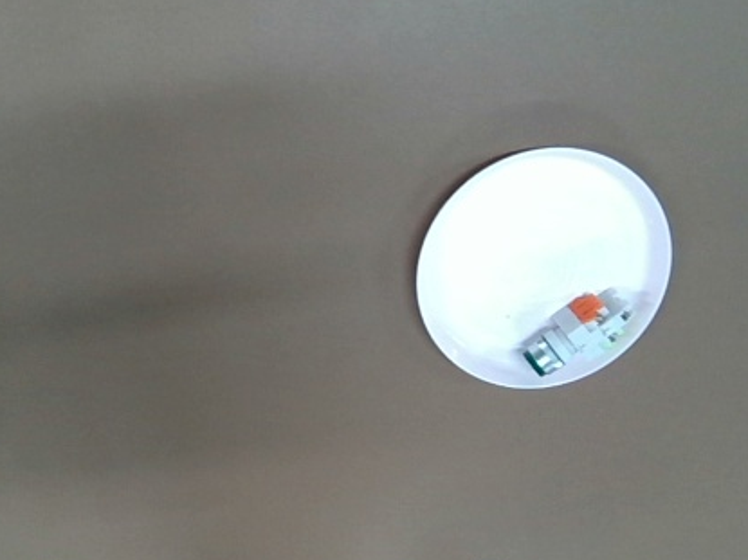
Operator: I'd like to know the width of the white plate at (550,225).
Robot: 18.6 centimetres
